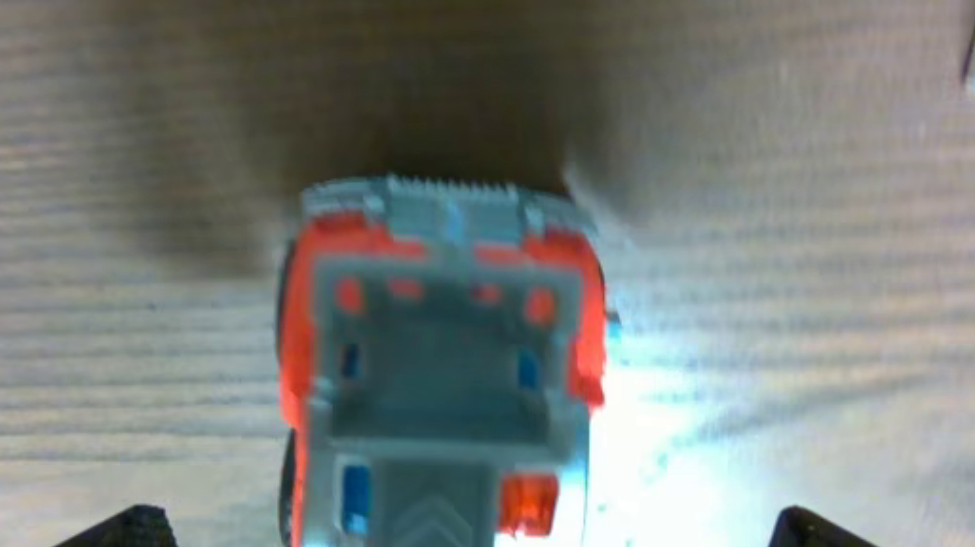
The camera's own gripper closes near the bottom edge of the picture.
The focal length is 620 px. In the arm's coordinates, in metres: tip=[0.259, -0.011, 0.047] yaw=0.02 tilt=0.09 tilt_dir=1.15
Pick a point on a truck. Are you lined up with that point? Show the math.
Truck: pixel (441, 397)
Going straight down, the gripper lands at: (452, 541)
Gap right in the picture: about -0.002 m
Gap up in the picture: about 0.022 m
Picture right, in the arm's axes = (cos(yaw), sin(yaw)) = (cos(0.02), sin(0.02)) = (1.000, 0.020)
Picture up, in the arm's axes = (-sin(yaw), cos(yaw)) = (-0.020, 1.000)
Move = gap right * picture right + gap up * picture up = -0.002 * (1.000, 0.020) + 0.022 * (-0.020, 1.000) = (-0.002, 0.022) m
New position = tip + move = (0.259, -0.011) + (-0.002, 0.022) = (0.257, 0.011) m
Length of the move = sqrt((-0.002)^2 + 0.022^2) = 0.022 m
Lined up (within 0.02 m)? 0.022 >= 0.02, so no
